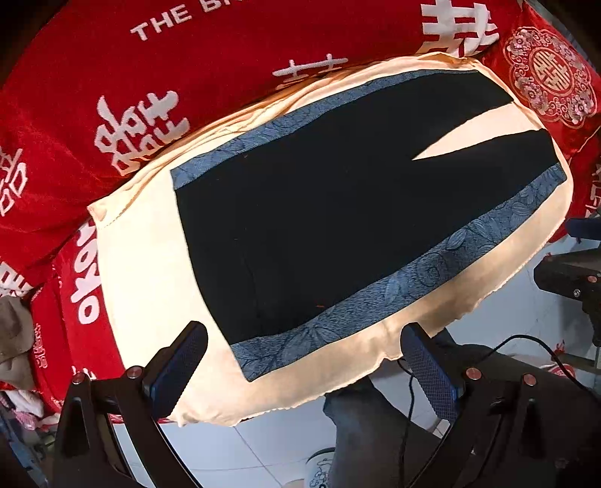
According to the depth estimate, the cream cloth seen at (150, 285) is 13.0 in from the camera.
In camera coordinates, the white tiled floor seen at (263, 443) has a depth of 28.8 in.
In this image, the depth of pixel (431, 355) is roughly 3.1 in.
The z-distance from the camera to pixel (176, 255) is 13.2 in.
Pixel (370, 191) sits 12.1 in from the camera.
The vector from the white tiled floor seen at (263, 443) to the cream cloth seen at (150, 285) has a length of 33.5 in.
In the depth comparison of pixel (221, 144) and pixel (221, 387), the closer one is pixel (221, 387).
